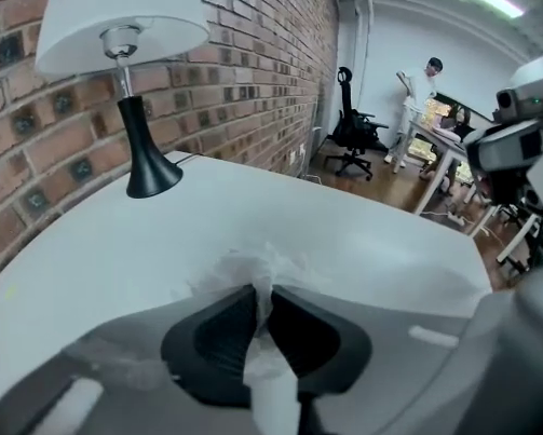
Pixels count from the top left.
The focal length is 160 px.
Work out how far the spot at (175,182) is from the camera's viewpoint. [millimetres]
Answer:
222 mm.
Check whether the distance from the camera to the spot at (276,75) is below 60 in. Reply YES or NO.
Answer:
YES.
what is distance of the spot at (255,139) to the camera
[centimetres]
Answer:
65.8 cm.
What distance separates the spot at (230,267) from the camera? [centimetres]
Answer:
13.6 cm.
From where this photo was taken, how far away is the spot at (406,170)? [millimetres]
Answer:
2110 mm.
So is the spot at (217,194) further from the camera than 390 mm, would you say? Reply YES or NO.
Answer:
NO.
